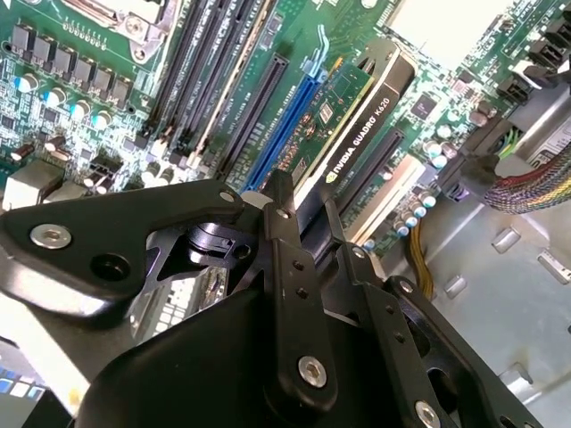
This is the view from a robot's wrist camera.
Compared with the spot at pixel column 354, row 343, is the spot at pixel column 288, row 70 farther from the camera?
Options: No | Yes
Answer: Yes
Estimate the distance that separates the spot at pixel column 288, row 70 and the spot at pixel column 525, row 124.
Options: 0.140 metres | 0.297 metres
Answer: 0.140 metres
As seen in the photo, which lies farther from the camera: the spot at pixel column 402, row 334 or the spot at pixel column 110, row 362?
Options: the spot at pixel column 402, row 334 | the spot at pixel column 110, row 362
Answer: the spot at pixel column 402, row 334
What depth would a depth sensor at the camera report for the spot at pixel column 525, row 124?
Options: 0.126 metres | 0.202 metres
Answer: 0.202 metres
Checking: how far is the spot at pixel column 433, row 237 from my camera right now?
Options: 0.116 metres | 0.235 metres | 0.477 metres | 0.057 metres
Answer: 0.235 metres
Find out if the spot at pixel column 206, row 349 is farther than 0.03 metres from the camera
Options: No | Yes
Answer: Yes
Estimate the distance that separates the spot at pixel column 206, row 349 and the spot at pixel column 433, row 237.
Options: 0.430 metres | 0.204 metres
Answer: 0.204 metres
